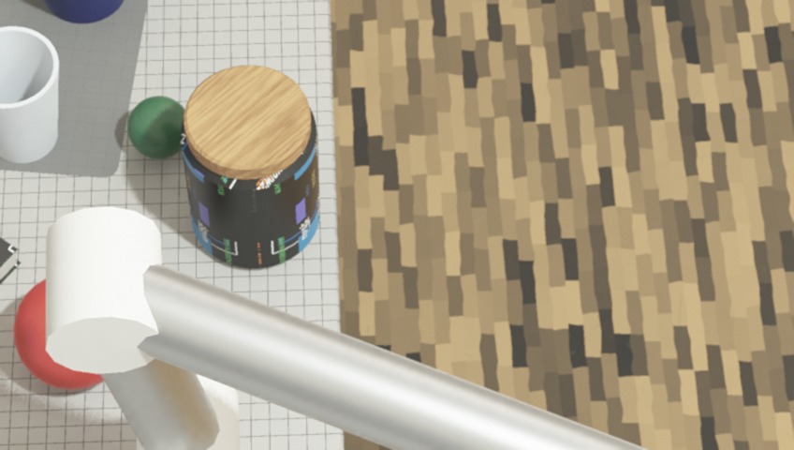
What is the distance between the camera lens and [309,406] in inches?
49.50

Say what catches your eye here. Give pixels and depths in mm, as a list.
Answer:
- ball [156,127]: 1625 mm

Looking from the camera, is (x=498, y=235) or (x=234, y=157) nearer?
(x=234, y=157)

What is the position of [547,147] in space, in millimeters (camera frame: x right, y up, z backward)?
(163, 84, -2654)

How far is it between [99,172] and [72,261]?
398 mm

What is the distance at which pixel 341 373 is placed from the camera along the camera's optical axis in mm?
1250

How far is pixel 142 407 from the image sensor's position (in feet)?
4.42

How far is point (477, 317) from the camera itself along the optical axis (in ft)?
8.34

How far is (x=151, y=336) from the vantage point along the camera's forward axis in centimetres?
125.9

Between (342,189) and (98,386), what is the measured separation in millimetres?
1076

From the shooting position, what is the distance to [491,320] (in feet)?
8.34

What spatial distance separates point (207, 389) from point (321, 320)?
176mm

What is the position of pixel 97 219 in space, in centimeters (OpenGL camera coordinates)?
(-15.5, 0.3, -126.9)

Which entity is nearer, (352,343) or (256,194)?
(352,343)

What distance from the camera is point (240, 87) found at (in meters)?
1.54

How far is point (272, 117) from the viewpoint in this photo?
5.017ft

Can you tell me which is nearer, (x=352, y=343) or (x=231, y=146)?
(x=352, y=343)

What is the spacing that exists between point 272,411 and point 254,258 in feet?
0.34
